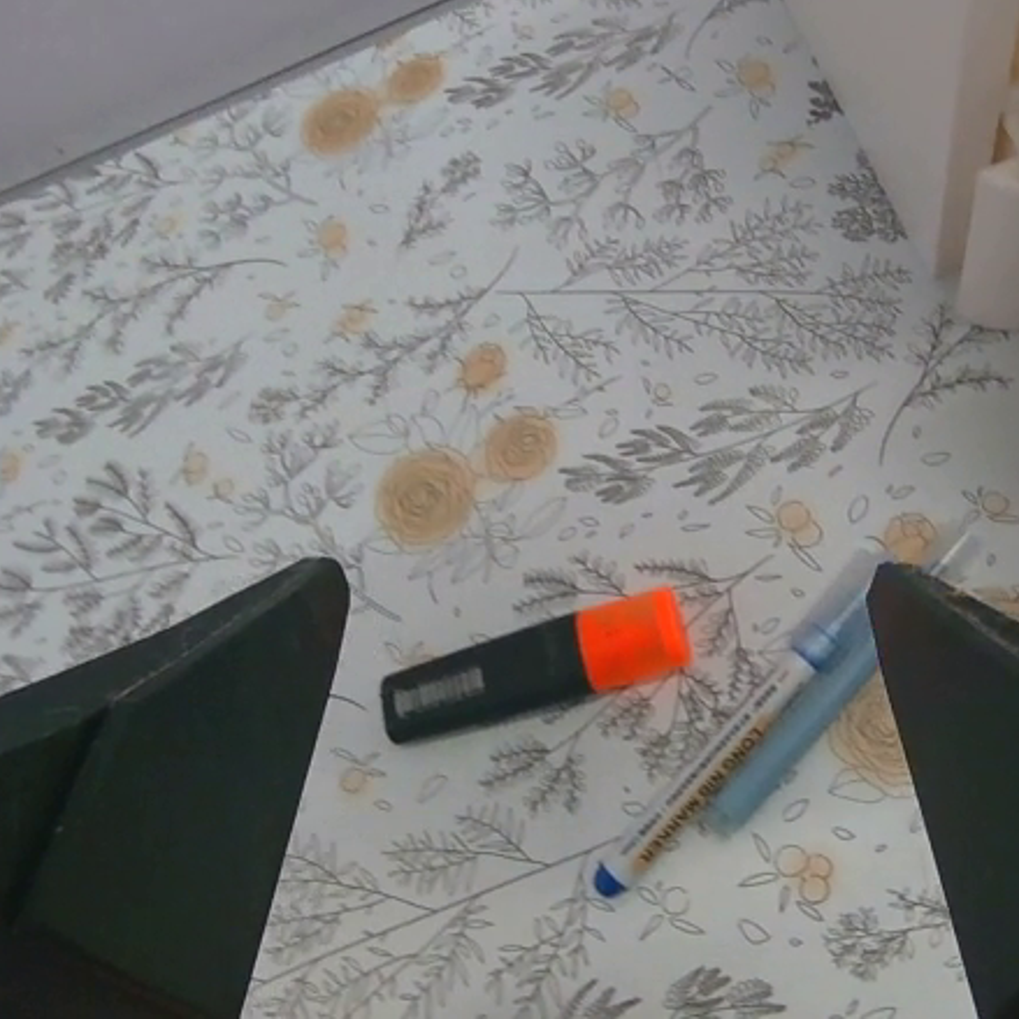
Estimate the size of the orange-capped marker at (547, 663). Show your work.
Real size ≈ 10.5 cm
Opposite edges: (383, 708), (683, 626)
Size in pixels = √((683 − 383)² + (708 − 626)²) = 311 px
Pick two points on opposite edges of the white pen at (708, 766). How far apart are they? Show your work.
Real size ≈ 13.0 cm
Opposite edges: (603, 894), (879, 562)
Size in pixels = √((879 − 603)² + (894 − 562)²) = 432 px
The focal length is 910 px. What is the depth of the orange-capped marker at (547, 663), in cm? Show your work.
Distance from the camera = focal length × real size ÷ size in pixels = 910 × 10.5 ÷ 311 = 30.7 cm
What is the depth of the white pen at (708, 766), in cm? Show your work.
Distance from the camera = focal length × real size ÷ size in pixels = 910 × 13.0 ÷ 432 = 27.4 cm
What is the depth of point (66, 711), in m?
0.08
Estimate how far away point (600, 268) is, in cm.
36.1
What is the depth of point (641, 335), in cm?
34.5
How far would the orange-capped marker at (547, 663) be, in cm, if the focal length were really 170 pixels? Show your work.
Distance from the camera = focal length × real size ÷ size in pixels = 170 × 10.5 ÷ 311 = 5.7 cm
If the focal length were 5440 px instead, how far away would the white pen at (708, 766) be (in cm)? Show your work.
Distance from the camera = focal length × real size ÷ size in pixels = 5440 × 13.0 ÷ 432 = 163.7 cm
